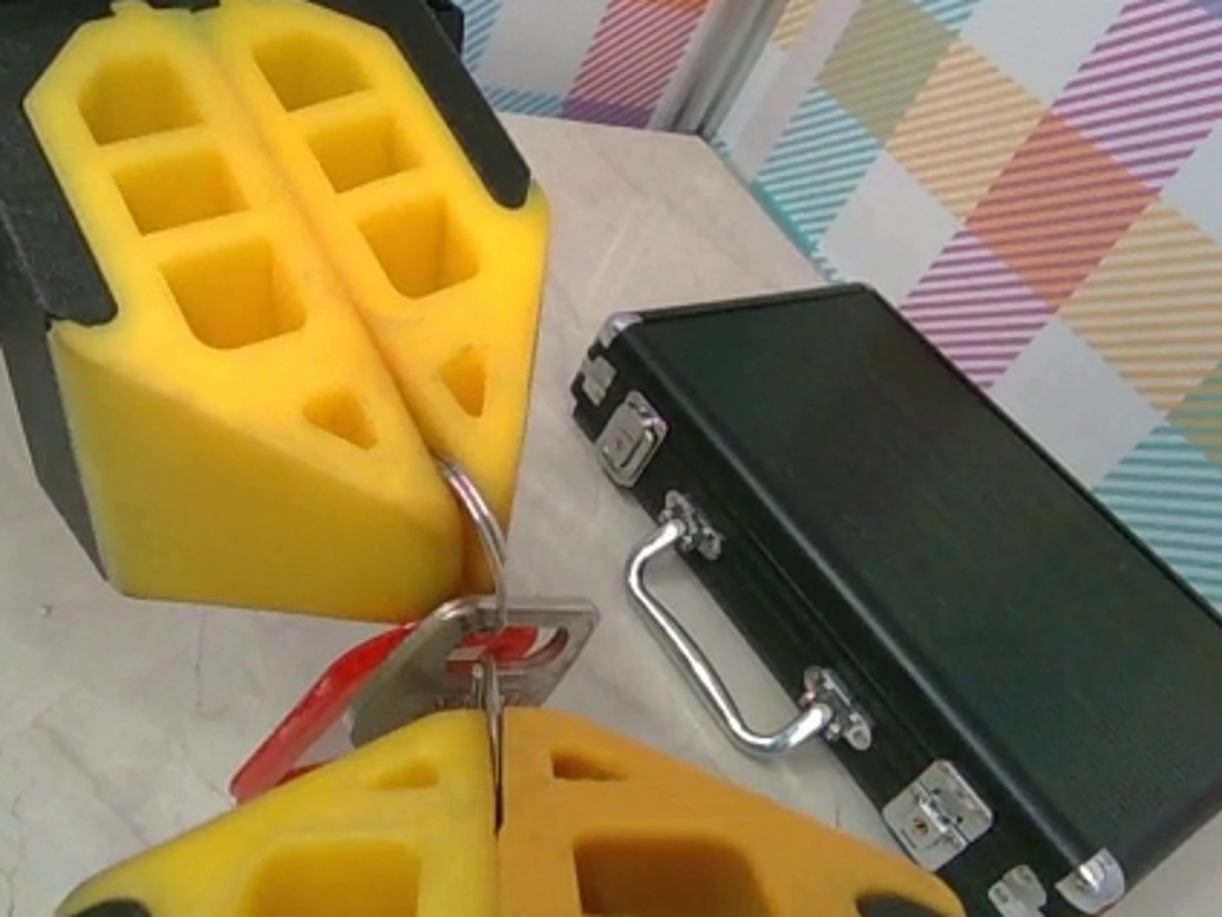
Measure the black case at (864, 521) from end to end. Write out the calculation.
Actual span ~ 28.8 cm
Edge pixels: (663, 312), (1174, 844)
Span in the image = sqrt((1174 - 663)**2 + (844 - 312)**2) = 738 px
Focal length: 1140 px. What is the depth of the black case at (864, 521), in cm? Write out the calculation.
Depth = focal length * actual span / span in the image = 1140 * 28.8 / 738 = 44.5 cm
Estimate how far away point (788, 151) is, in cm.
86.6
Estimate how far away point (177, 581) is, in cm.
10.7
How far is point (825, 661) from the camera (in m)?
0.446
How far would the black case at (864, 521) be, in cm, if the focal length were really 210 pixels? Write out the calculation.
Depth = focal length * actual span / span in the image = 210 * 28.8 / 738 = 8.2 cm
